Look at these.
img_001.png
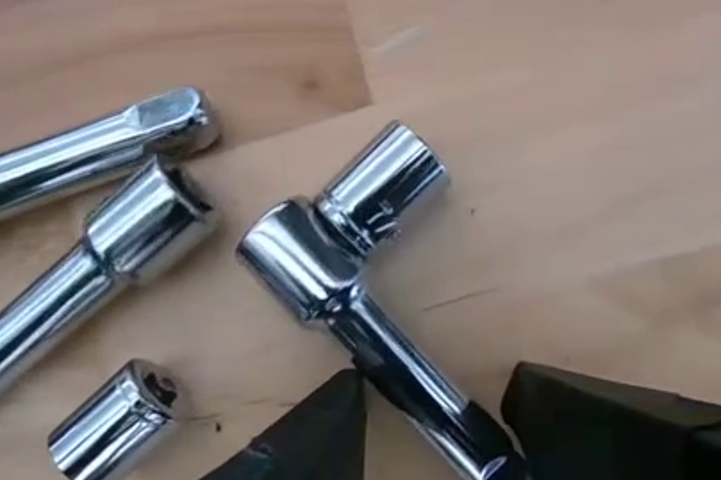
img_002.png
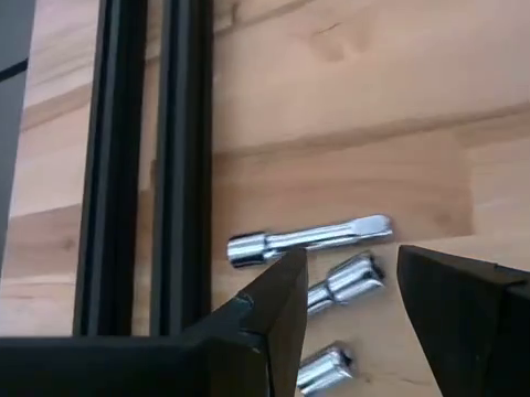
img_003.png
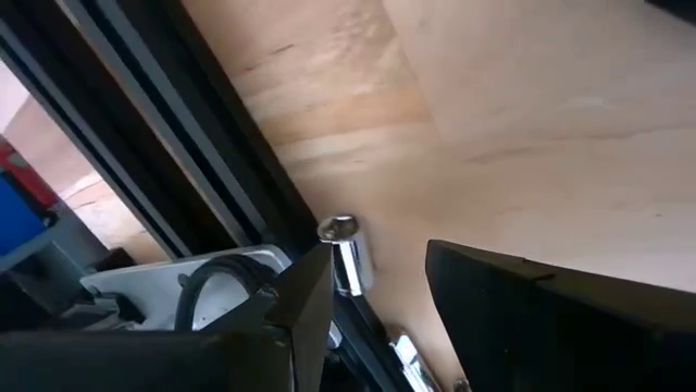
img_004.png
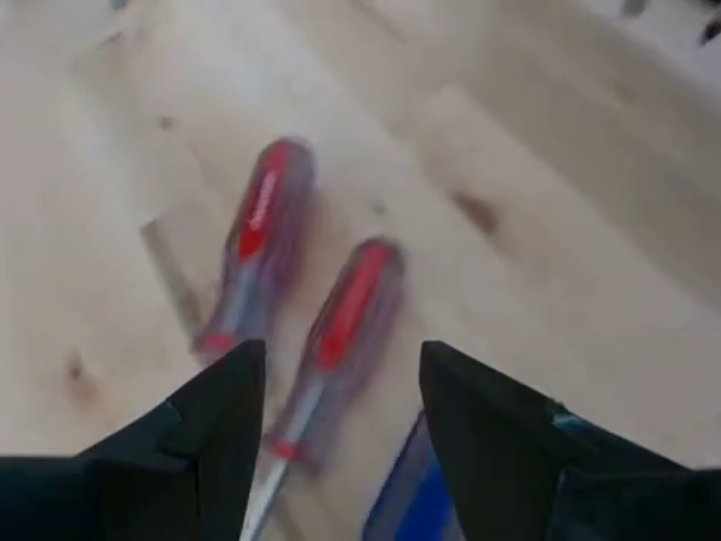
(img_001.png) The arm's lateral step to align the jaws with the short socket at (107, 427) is 6.1 cm to the left.
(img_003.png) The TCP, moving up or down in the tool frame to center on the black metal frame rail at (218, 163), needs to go 2.8 cm up.
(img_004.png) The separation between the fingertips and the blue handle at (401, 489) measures 6.4 cm.
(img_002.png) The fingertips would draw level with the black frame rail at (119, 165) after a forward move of 10.3 cm.
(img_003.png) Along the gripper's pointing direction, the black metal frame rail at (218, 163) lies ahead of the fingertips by 1.2 cm.
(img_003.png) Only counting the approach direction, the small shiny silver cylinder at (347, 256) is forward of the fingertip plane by 0.8 cm.
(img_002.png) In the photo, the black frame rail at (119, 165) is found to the left of the gripper.
